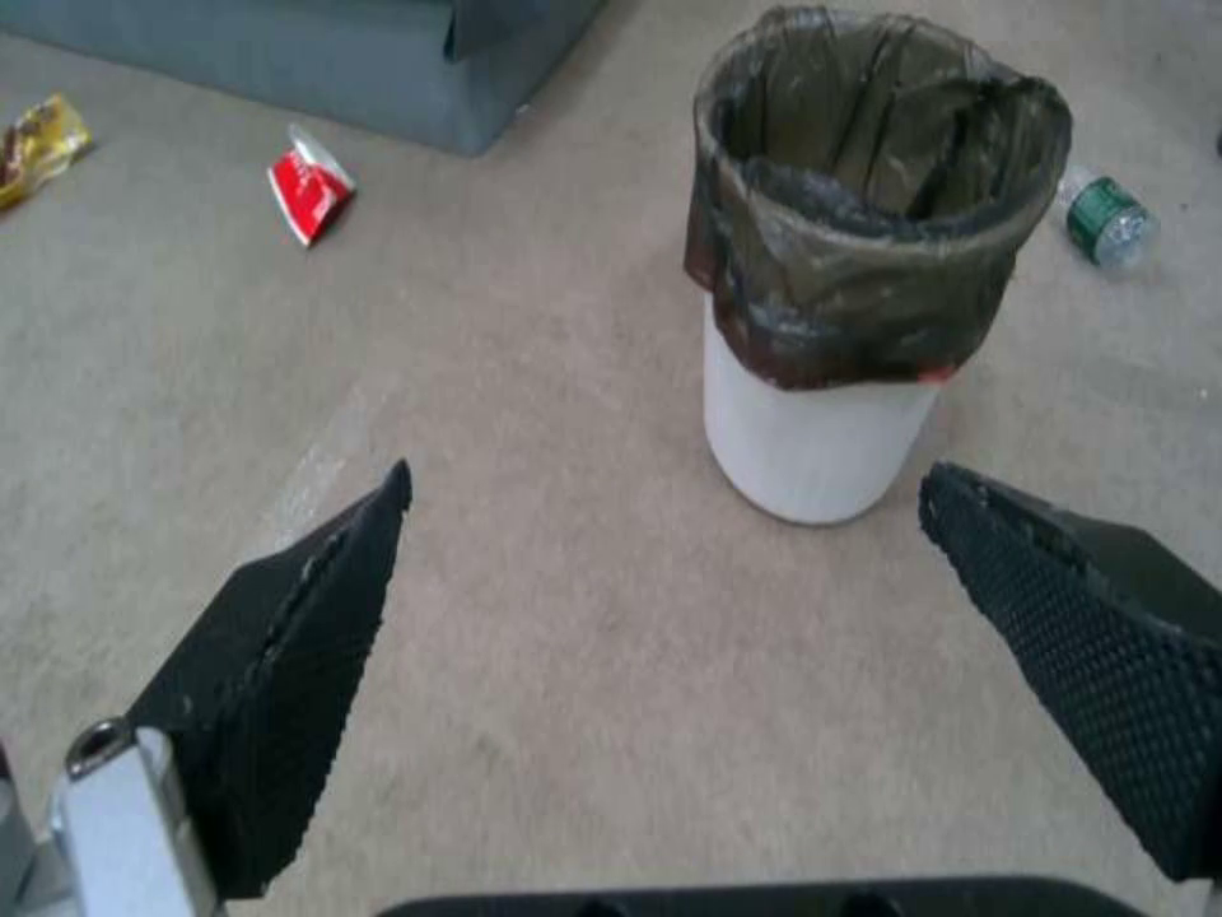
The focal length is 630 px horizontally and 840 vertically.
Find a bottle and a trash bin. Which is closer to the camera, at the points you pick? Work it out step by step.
Bottle: pixel (1114, 231), depth ≈ 74.8 cm
Trash bin: pixel (880, 163), depth ≈ 56.6 cm
Comparison: 56.6 < 74.8
Answer: trash bin
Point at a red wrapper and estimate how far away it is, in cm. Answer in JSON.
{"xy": [311, 186], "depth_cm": 85.7}
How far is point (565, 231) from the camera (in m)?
0.83
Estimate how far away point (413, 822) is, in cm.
47.0
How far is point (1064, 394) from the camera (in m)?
0.67
